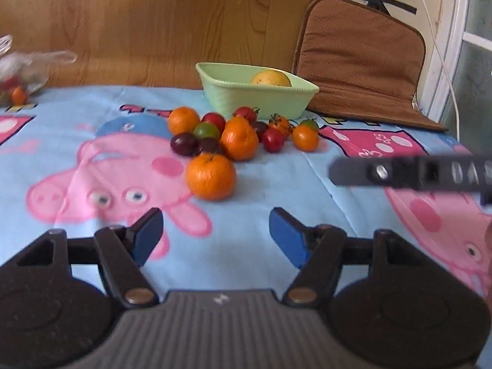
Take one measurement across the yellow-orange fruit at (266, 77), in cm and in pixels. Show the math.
Real span ≈ 5.4 cm
Edges: (253, 77), (289, 78)
Apparent span = sqrt((289 - 253)^2 + (78 - 77)^2) = 36 px
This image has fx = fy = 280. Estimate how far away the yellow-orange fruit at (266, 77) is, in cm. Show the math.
Depth = focal length * real span / apparent span = 280 * 5.4 / 36 = 42.0 cm
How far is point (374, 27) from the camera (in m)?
0.51
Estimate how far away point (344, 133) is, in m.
0.39
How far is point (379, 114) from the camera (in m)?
0.47
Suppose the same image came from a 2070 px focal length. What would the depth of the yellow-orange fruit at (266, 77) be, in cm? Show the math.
Depth = focal length * real span / apparent span = 2070 * 5.4 / 36 = 310.5 cm
